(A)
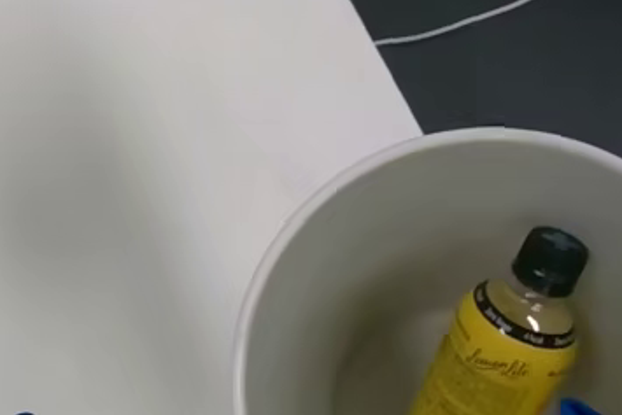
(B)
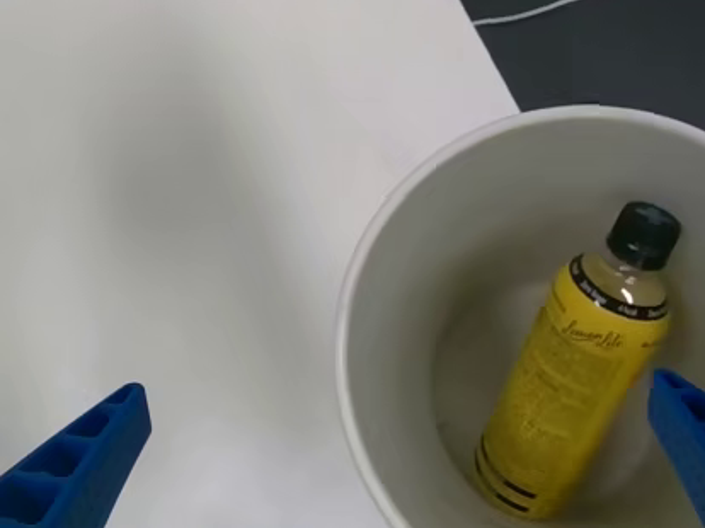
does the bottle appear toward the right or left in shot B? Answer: right
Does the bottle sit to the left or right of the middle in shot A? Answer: right
